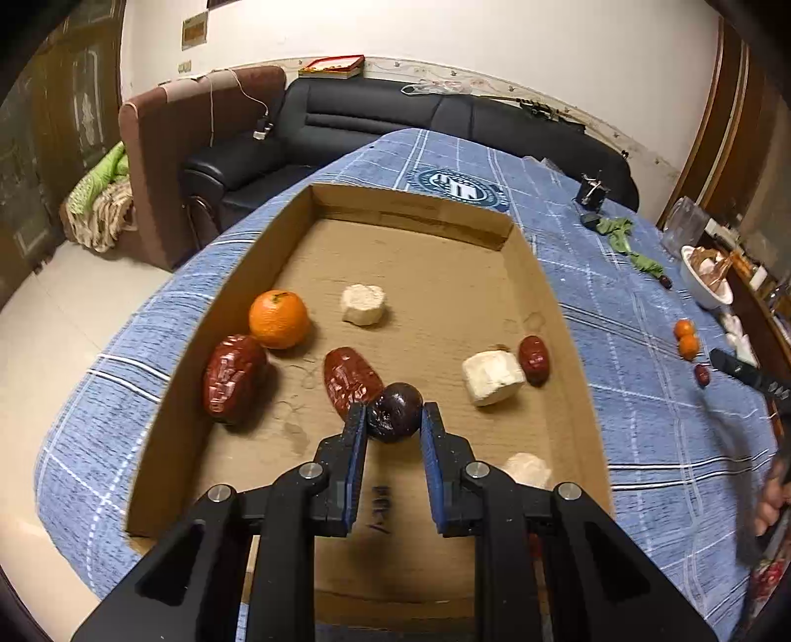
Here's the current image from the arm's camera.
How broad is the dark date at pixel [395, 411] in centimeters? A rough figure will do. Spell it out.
Two centimetres.
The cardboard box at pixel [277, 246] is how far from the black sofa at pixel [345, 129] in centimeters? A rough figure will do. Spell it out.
One hundred thirty-three centimetres.
